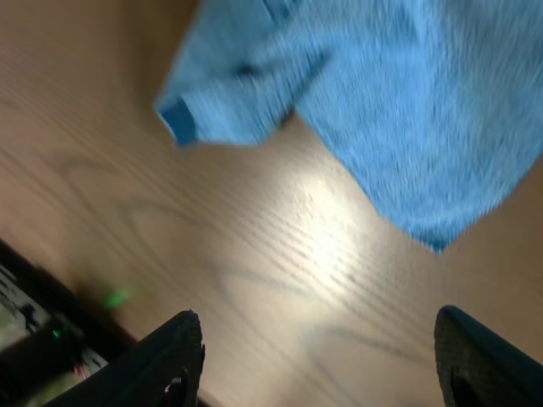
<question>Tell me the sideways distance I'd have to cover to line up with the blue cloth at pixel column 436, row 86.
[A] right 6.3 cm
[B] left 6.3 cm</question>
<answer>A</answer>
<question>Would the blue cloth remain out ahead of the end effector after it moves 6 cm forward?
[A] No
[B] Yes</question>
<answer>B</answer>
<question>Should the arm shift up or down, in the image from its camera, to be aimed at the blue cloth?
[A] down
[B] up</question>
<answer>B</answer>
